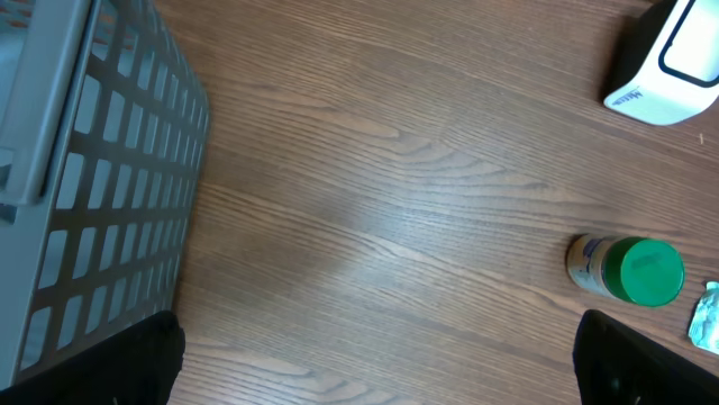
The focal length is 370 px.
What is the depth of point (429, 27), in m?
0.421
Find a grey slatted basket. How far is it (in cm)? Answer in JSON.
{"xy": [106, 105], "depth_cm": 17.2}
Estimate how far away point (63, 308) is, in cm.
16.7
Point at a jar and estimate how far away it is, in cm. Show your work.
Position in the image: (627, 268)
Edge pixels: (620, 299), (630, 236)
Size in the image = √((630 - 620)² + (299 - 236)²) = 64 px
Physical size ≈ 6.3 cm
Depth = focal length × physical size / size in the image = 370 × 6.3 / 64 = 36.4 cm
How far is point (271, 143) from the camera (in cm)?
40.3
